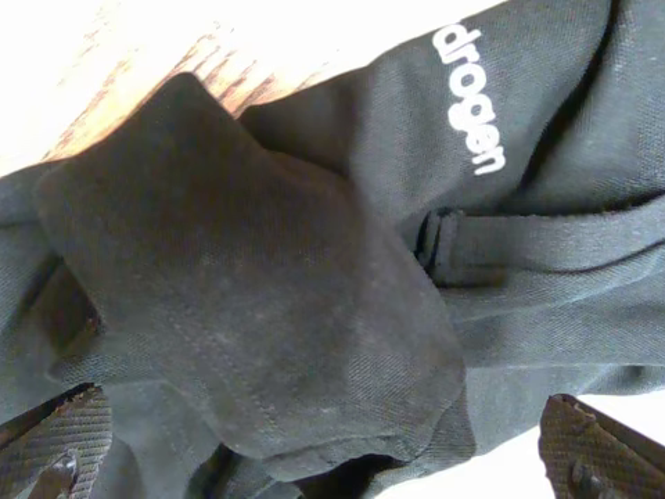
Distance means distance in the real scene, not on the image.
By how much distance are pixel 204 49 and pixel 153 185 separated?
6.1cm

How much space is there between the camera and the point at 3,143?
138 mm

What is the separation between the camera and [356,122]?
0.133 metres

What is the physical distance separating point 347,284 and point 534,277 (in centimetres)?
6.4

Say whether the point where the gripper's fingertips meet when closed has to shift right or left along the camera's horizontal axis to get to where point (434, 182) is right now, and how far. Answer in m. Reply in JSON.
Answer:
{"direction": "right", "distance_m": 0.033}

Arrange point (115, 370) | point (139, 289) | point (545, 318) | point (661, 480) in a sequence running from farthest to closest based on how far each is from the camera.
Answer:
point (545, 318) > point (115, 370) > point (139, 289) > point (661, 480)

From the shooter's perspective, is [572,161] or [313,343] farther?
[572,161]

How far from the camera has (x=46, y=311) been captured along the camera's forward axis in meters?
0.138

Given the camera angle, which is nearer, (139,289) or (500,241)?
(139,289)

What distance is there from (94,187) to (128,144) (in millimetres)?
12

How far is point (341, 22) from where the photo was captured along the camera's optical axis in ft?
0.457

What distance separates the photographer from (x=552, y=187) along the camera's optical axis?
0.139 meters

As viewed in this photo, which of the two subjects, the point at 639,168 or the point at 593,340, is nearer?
the point at 639,168

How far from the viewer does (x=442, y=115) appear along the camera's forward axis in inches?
5.13

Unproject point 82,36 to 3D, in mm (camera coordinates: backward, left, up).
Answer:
(-131, 74, 63)

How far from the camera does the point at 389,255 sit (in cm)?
11.5

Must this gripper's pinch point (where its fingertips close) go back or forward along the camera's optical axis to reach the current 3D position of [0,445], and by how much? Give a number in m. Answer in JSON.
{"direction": "back", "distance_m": 0.029}

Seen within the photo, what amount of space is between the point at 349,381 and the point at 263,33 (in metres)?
0.105

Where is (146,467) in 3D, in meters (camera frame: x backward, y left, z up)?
(-0.158, 0.066, -0.077)

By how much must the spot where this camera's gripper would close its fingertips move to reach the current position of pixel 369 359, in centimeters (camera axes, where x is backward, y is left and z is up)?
(-1.1, -1.0, 0.8)

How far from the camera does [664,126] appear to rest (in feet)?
0.417

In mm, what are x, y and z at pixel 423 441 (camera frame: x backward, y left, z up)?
(-115, -23, -49)

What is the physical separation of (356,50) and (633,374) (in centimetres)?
16.5

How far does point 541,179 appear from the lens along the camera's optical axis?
0.139m

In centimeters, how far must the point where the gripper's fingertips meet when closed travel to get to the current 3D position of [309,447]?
2.4

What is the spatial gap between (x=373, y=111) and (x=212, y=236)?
0.064 meters

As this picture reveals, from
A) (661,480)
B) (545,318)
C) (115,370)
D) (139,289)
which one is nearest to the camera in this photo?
(661,480)
